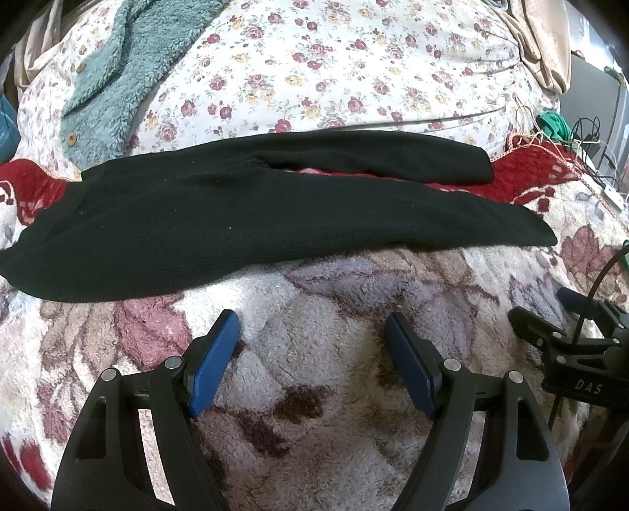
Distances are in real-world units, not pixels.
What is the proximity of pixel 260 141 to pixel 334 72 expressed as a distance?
6.87 inches

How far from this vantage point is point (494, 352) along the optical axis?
4.08 inches

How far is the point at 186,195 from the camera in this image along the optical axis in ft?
0.55

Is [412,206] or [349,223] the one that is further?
[412,206]

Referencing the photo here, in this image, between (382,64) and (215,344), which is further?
(382,64)

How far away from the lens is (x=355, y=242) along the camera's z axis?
0.14 metres

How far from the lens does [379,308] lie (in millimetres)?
124

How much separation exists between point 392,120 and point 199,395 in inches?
15.78

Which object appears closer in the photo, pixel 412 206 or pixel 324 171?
pixel 412 206

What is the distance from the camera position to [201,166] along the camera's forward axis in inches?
9.57

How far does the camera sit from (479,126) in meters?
0.33

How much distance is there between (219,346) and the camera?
86 millimetres

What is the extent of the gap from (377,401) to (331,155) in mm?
275

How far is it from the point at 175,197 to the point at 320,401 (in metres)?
0.17

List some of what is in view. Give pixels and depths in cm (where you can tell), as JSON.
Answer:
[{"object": "beige cloth", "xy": [546, 42]}, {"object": "teal fleece garment", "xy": [117, 79]}, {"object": "floral sheet", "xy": [334, 70], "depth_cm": 30.1}, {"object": "fluffy floral blanket", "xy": [322, 353], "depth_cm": 10.7}]

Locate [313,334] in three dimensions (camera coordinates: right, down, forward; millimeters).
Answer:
(1, 38, 115)

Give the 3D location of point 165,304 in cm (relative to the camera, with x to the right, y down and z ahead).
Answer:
(-8.2, 2.6, 11.6)

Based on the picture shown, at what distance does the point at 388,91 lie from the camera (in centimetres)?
31.3
